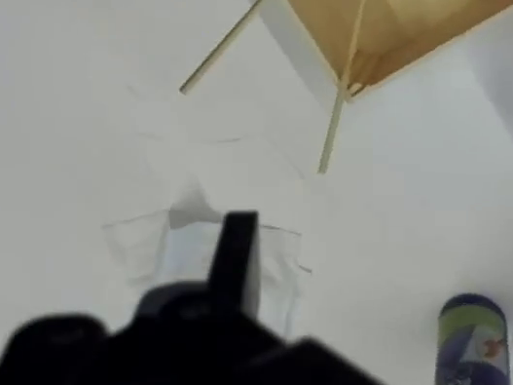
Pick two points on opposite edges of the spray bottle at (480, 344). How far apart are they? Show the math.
Physical size ≈ 4.9 cm
Edges: (437, 345), (508, 344)
Size in pixels = √((508 − 437)² + (345 − 344)²) = 71 px
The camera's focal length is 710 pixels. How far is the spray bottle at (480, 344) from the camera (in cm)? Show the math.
Distance from the camera = focal length × physical size ÷ size in pixels = 710 × 4.9 ÷ 71 = 49.0 cm
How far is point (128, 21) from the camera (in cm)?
50.1
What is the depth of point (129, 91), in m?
0.523
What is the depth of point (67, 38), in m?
0.516
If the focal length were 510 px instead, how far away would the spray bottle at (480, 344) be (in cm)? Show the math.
Distance from the camera = focal length × physical size ÷ size in pixels = 510 × 4.9 ÷ 71 = 35.2 cm
